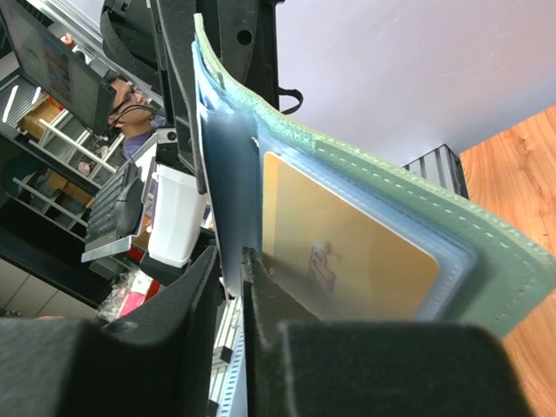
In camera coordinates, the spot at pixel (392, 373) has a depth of 3.2 centimeters.
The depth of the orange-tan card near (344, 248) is 10.7 centimeters.
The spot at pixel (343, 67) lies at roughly 62.2 centimeters from the camera.
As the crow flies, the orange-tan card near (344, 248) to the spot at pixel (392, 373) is 7.5 centimeters.
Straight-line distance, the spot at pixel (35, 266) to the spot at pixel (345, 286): 419.7 centimeters.
